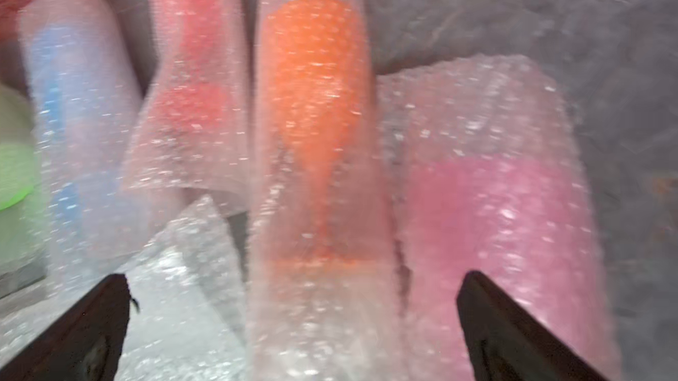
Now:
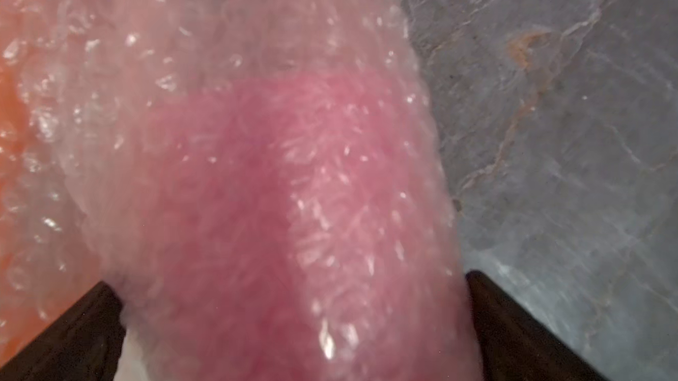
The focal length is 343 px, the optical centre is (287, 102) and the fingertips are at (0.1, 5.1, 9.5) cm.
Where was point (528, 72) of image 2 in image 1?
[667, 203]
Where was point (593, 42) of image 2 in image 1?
out of view
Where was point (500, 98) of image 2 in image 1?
[643, 216]
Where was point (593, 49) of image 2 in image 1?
out of view
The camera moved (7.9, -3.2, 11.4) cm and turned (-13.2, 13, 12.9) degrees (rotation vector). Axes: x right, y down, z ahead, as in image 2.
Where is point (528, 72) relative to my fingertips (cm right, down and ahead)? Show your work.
Same point in image 1: (667, 203)
Lens distortion: small, but non-square pixels can throw off triangulation
Depth by eye ≈ 14.5 cm
Right of the camera = (x − centre x) × depth ÷ focal length = (528 − 287) × 14.5 ÷ 343 = 10.2 cm
Down from the camera = (y − centre y) × depth ÷ focal length = (72 − 102) × 14.5 ÷ 343 = -1.3 cm
From the fingertips = (right, down, depth) − fingertips = (10.2, -1.3, 14.5) − (0.1, 5.1, 9.5) = (10.1, -6.4, 5.0) cm
Between the fingers? no
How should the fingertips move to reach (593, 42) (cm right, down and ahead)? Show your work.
Same point in image 1: out of view, so can't triangulate
Depth by eye ≈ 14.4 cm
Right of the camera = (x − centre x) × depth ÷ focal length = (593 − 287) × 14.4 ÷ 343 = 12.8 cm
Down from the camera = (y − centre y) × depth ÷ focal length = (42 − 102) × 14.4 ÷ 343 = -2.5 cm
From the fingertips = (right, down, depth) − fingertips = (12.8, -2.5, 14.4) − (0.1, 5.1, 9.5) = (12.7, -7.6, 4.9) cm
Between the fingers? no
